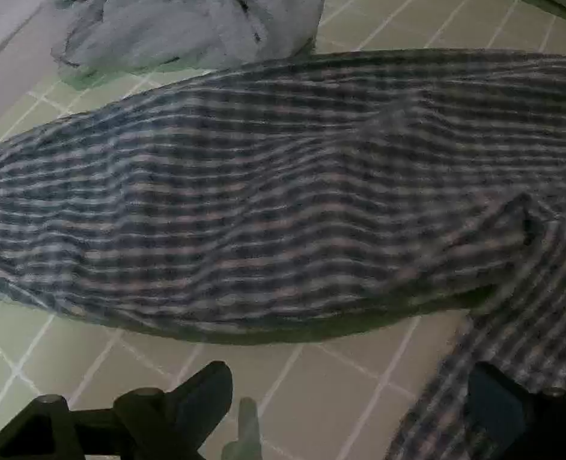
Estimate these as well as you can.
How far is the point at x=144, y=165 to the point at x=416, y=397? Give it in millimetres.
174 mm

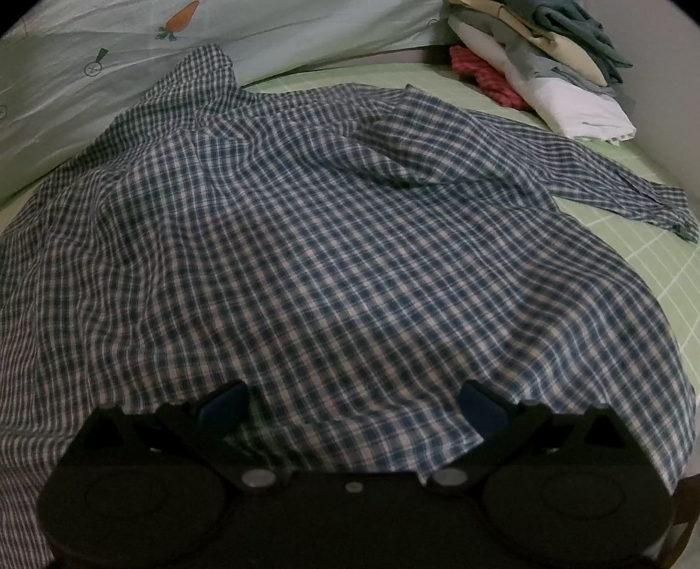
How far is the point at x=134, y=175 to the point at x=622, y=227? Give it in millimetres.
477 mm

